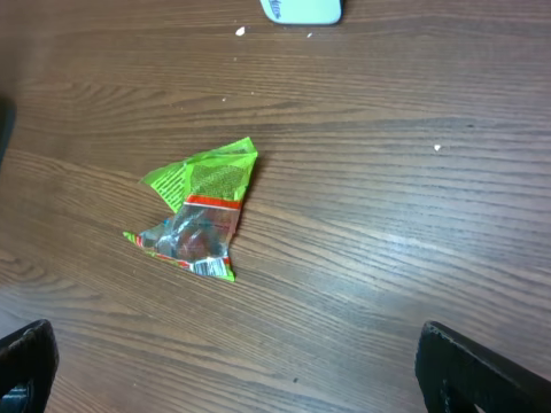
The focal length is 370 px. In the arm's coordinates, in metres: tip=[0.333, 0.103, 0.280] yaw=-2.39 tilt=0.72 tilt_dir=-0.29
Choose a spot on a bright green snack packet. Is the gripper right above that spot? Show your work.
Bright green snack packet: at (200, 184)
Where the gripper would land: (356, 290)
Error right in the picture: about -0.148 m
Error up in the picture: about 0.107 m
Picture right, in the arm's axes = (cos(yaw), sin(yaw)) = (cos(-2.39), sin(-2.39)) = (-0.731, -0.683)
Picture up, in the arm's axes = (-sin(yaw), cos(yaw)) = (0.683, -0.731)
Move = error right * picture right + error up * picture up = -0.148 * (-0.731, -0.683) + 0.107 * (0.683, -0.731) = (0.181, 0.023) m
New position = tip + move = (0.333, 0.103) + (0.181, 0.023) = (0.514, 0.126) m
Distance to move = sqrt(0.181^2 + 0.023^2) = 0.182 m
Lined up (within 0.02 m)? 0.182 >= 0.02, so no
